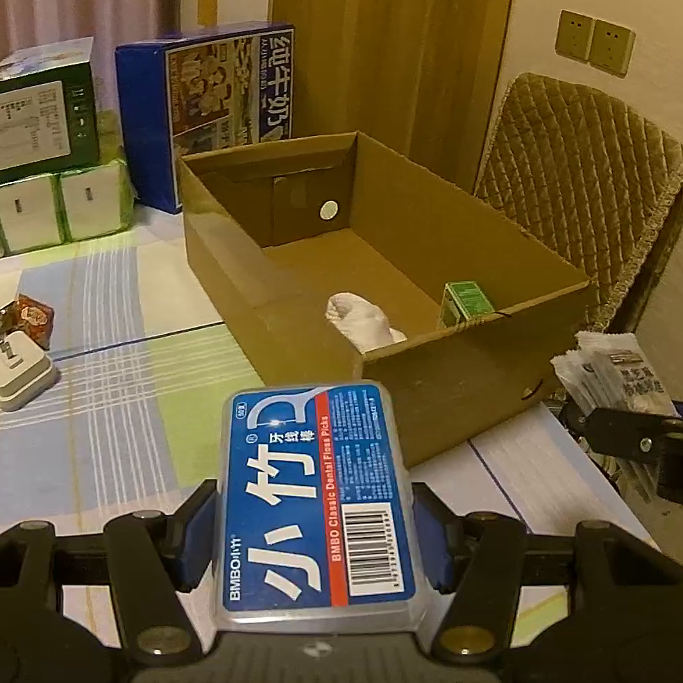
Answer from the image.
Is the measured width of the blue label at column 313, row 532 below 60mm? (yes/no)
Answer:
Yes
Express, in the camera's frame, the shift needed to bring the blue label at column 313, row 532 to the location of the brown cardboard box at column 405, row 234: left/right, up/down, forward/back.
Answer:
Right 97mm, then up 185mm, then forward 419mm
